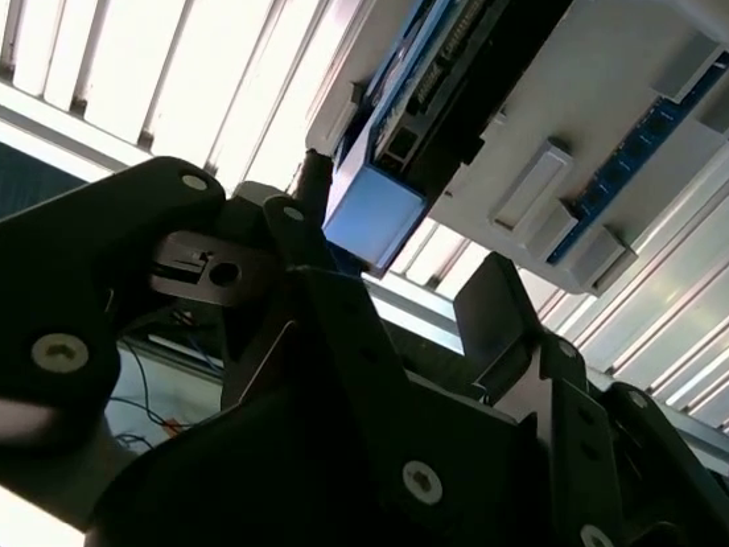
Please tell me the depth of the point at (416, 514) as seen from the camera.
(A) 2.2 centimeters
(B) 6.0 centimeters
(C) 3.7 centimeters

(B) 6.0 centimeters

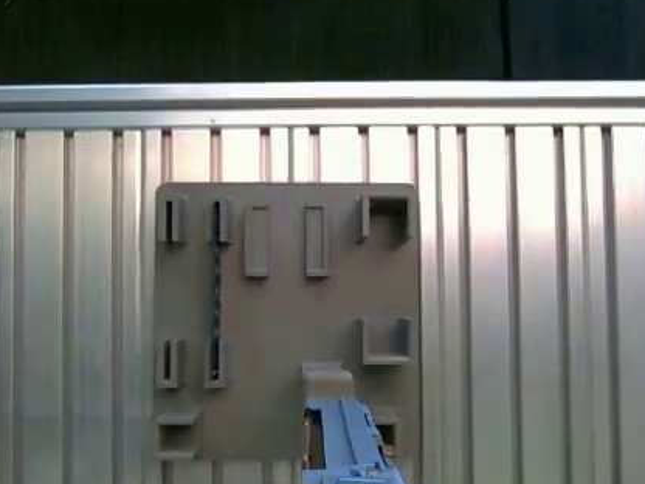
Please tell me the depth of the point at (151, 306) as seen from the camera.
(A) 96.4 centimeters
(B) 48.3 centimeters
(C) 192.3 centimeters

(B) 48.3 centimeters

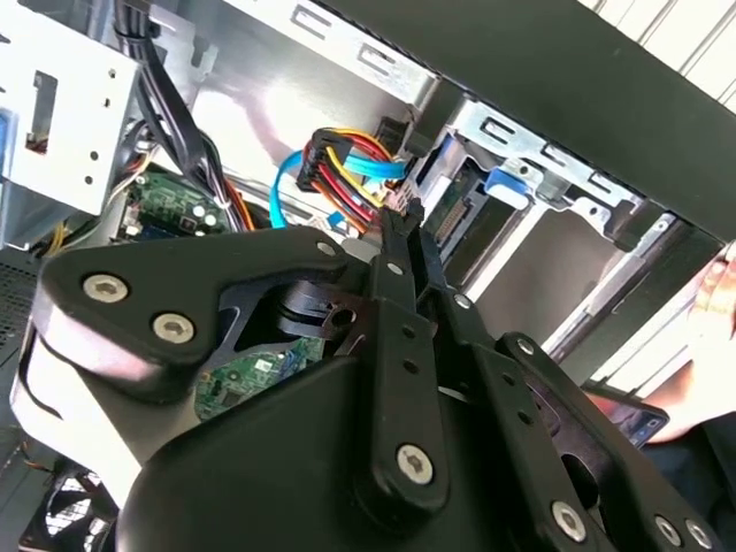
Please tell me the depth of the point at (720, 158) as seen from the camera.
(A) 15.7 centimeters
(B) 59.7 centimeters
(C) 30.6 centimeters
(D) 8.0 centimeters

(A) 15.7 centimeters

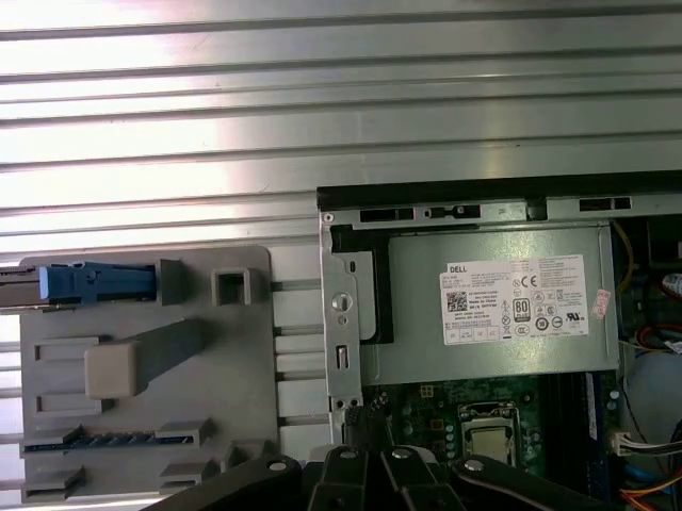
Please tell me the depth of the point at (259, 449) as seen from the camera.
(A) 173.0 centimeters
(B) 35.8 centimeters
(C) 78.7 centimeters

(B) 35.8 centimeters

